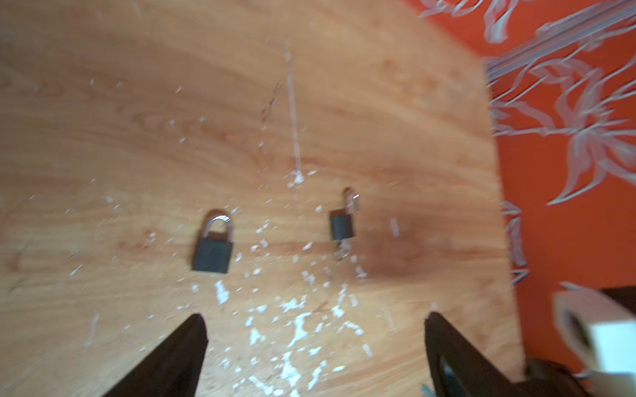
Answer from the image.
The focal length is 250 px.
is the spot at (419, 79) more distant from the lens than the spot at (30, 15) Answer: yes
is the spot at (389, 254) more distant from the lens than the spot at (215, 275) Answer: yes
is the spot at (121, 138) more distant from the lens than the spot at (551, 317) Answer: no
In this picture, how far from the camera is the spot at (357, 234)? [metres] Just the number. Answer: 0.344
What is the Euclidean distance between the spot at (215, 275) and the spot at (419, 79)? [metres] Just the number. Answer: 0.468
